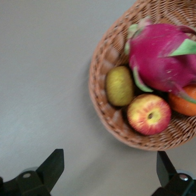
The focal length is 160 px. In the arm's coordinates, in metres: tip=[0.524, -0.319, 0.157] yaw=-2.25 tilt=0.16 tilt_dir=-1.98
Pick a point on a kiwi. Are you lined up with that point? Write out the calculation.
Kiwi: at (119, 86)
Going straight down, the gripper lands at: (103, 126)
Offset right in the picture ≈ 0.025 m
Offset up in the picture ≈ 0.078 m
Picture right, in the arm's axes = (cos(yaw), sin(yaw)) = (cos(-2.25), sin(-2.25)) = (-0.628, -0.778)
Picture up, in the arm's axes = (-sin(yaw), cos(yaw)) = (0.778, -0.628)
Move = offset right * picture right + offset up * picture up = 0.025 * (-0.628, -0.778) + 0.078 * (0.778, -0.628) = (0.045, -0.068) m
Goal = tip + move = (0.524, -0.319) + (0.045, -0.068) = (0.569, -0.387) m
Length of the move = sqrt(0.045^2 + (-0.068)^2) = 0.082 m
Lined up (within 0.02 m)? 0.082 >= 0.02, so no
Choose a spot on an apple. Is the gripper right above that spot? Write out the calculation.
Apple: at (148, 115)
Going straight down, the gripper lands at: (103, 126)
Offset right in the picture ≈ 0.071 m
Offset up in the picture ≈ 0.032 m
Picture right, in the arm's axes = (cos(yaw), sin(yaw)) = (cos(-2.25), sin(-2.25)) = (-0.628, -0.778)
Picture up, in the arm's axes = (-sin(yaw), cos(yaw)) = (0.778, -0.628)
Move = offset right * picture right + offset up * picture up = 0.071 * (-0.628, -0.778) + 0.032 * (0.778, -0.628) = (-0.020, -0.075) m
Goal = tip + move = (0.524, -0.319) + (-0.020, -0.075) = (0.504, -0.394) m
Length of the move = sqrt((-0.020)^2 + (-0.075)^2) = 0.078 m
Lined up (within 0.02 m)? 0.078 >= 0.02, so no
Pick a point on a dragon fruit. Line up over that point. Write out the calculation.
Dragon fruit: at (164, 61)
Going straight down, the gripper lands at: (103, 126)
Offset right in the picture ≈ 0.083 m
Offset up in the picture ≈ 0.111 m
Picture right, in the arm's axes = (cos(yaw), sin(yaw)) = (cos(-2.25), sin(-2.25)) = (-0.628, -0.778)
Picture up, in the arm's axes = (-sin(yaw), cos(yaw)) = (0.778, -0.628)
Move = offset right * picture right + offset up * picture up = 0.083 * (-0.628, -0.778) + 0.111 * (0.778, -0.628) = (0.034, -0.134) m
Goal = tip + move = (0.524, -0.319) + (0.034, -0.134) = (0.558, -0.453) m
Length of the move = sqrt(0.034^2 + (-0.134)^2) = 0.138 m
Lined up already (within 0.02 m)? 0.138 >= 0.02, so no
